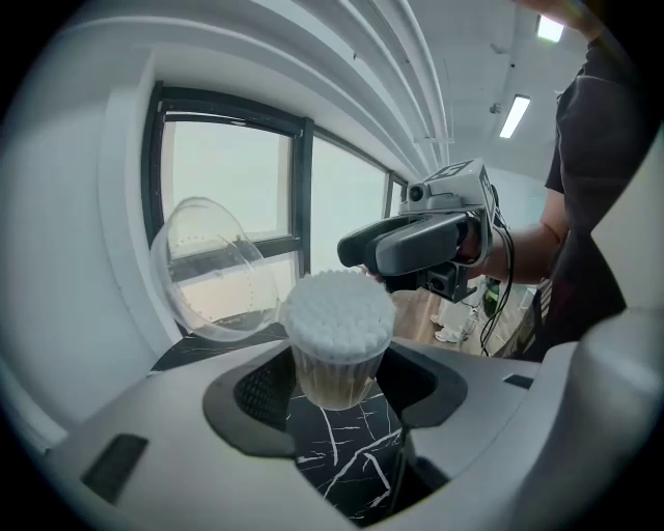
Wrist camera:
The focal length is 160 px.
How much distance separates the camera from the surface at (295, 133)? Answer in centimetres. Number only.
80.2
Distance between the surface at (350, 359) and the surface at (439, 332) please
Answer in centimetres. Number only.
180.1
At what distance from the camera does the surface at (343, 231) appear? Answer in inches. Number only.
62.3
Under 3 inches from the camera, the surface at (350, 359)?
yep
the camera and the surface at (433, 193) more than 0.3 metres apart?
nope
